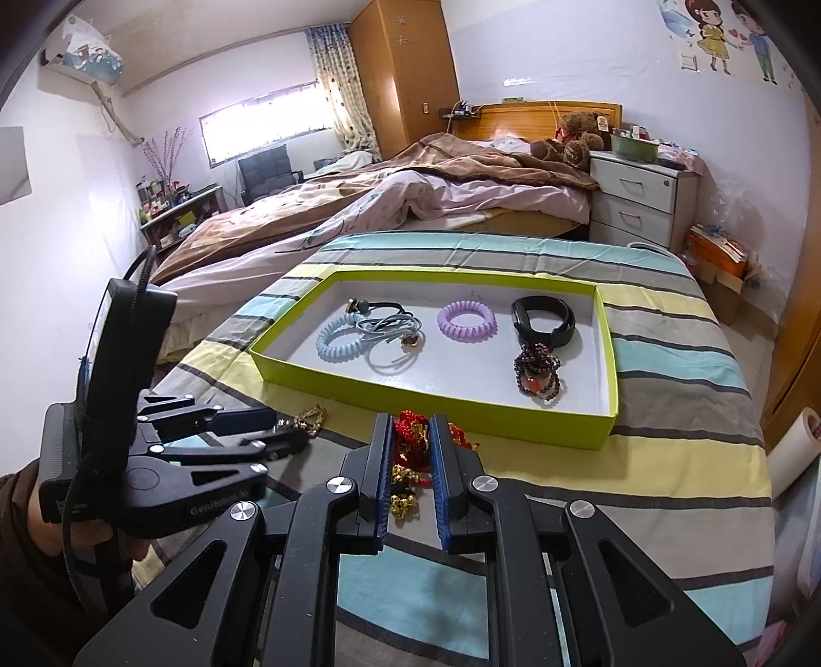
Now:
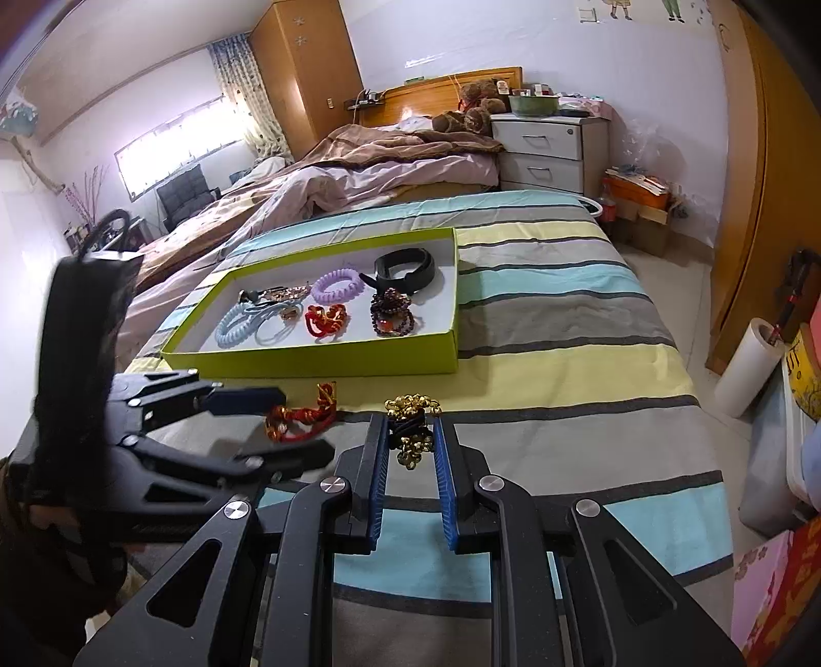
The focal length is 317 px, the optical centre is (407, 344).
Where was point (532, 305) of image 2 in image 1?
[663, 388]
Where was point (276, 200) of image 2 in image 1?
[372, 198]
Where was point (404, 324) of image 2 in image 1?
[550, 386]
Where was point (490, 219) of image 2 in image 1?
[615, 277]
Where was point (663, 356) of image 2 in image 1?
[757, 458]
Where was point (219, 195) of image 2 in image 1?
[302, 179]
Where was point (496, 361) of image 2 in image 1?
[633, 444]
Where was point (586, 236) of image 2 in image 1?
[701, 317]
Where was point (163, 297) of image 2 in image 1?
[238, 273]
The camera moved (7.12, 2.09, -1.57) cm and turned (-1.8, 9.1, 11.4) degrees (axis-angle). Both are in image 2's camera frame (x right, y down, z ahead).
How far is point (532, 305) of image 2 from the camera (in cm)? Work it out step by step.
Same point in image 1: (663, 388)
Lens distortion: too large to triangulate
Depth ≈ 22.3 cm
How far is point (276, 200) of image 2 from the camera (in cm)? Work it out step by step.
Same point in image 1: (372, 198)
Lens distortion: too large to triangulate
Depth ≈ 76.0 cm
